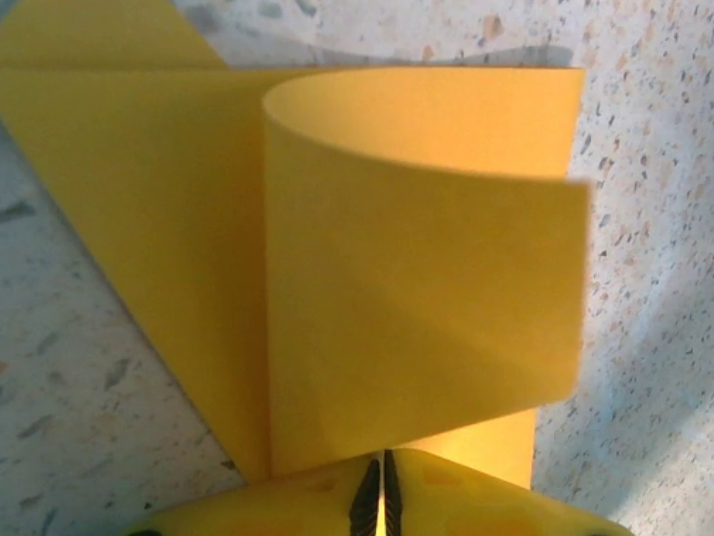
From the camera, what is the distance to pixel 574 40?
0.085 metres

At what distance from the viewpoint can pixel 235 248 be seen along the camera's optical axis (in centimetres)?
6.2

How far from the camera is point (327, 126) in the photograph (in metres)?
0.063

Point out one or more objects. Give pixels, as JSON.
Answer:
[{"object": "paper", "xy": [407, 287]}]

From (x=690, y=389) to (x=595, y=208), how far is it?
0.118 meters

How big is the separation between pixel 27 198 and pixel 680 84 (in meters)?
0.117

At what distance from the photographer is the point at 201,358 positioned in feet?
0.211

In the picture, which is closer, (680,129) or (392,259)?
(392,259)

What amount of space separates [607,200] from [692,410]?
132 mm

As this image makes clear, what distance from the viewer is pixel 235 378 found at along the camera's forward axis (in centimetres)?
6.8

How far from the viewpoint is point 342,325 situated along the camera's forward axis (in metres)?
0.076

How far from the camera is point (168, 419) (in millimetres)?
65

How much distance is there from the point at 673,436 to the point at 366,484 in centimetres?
16.2

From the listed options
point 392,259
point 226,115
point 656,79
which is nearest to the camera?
point 226,115

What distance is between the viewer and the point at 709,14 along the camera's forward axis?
0.350ft

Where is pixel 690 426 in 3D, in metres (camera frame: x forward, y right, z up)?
(0.203, 0.125, -0.060)

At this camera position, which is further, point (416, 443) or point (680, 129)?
point (680, 129)

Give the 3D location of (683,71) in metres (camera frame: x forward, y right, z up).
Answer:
(0.108, 0.065, 0.039)
